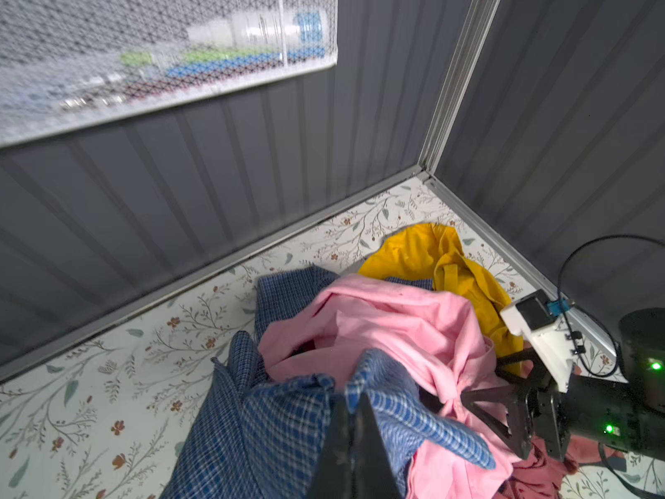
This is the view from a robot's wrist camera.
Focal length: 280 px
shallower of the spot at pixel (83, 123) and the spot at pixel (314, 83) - the spot at pixel (83, 123)
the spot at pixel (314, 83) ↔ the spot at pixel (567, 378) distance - 480 mm
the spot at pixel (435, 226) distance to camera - 581 mm
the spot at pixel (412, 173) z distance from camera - 734 mm
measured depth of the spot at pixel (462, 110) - 615 mm
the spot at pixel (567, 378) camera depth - 278 mm
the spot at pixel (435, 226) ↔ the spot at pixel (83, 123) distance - 544 mm
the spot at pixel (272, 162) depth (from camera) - 488 mm
